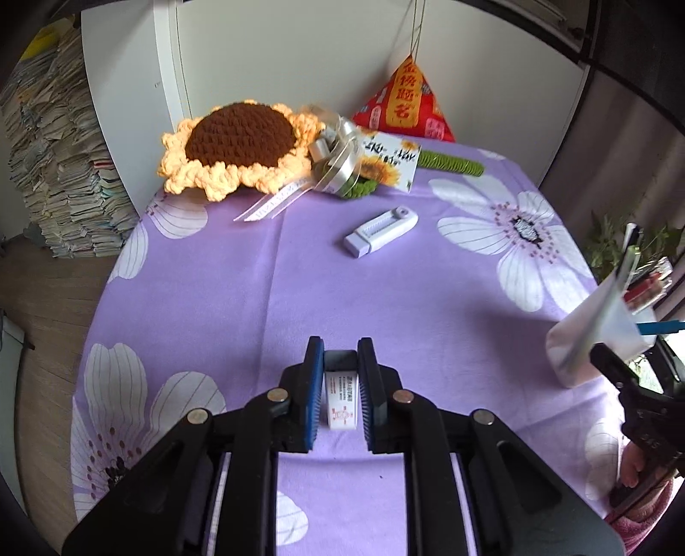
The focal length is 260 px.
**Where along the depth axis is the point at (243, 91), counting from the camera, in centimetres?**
Roughly 44.1cm from the viewpoint.

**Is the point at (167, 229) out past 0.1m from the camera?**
yes

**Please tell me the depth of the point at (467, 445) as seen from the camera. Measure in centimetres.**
The point at (467, 445) sits about 6.2cm away.

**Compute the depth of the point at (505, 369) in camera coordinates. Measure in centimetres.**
The camera is 16.9cm from the point at (505, 369).

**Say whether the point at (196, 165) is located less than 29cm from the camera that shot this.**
yes

